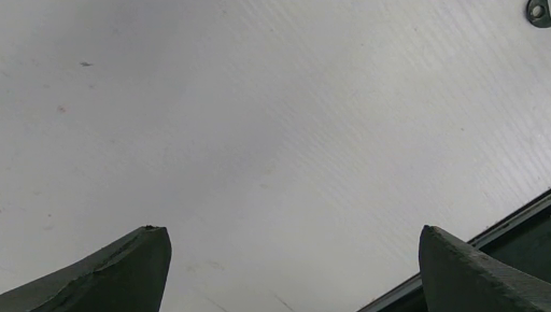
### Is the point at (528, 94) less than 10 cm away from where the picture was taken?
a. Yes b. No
b

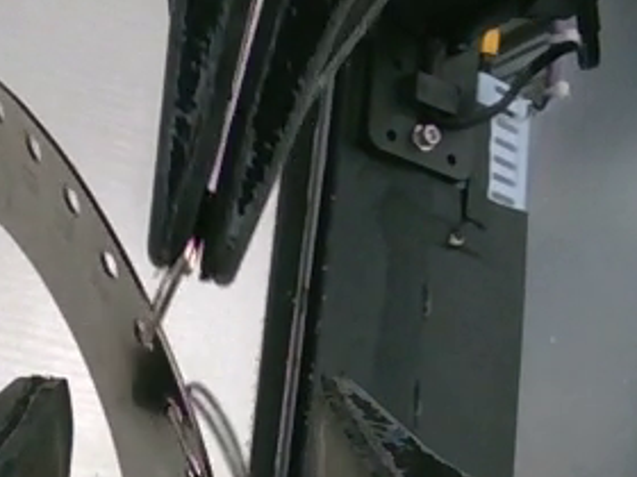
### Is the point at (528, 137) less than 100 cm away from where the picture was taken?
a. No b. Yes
b

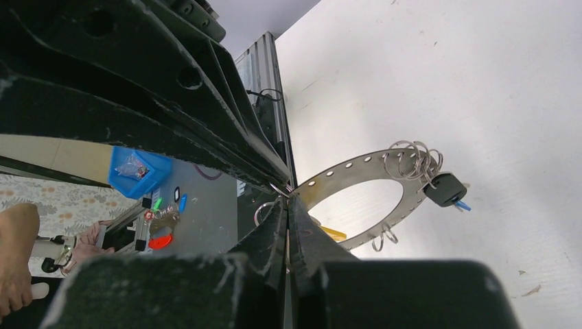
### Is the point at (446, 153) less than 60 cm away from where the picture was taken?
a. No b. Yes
b

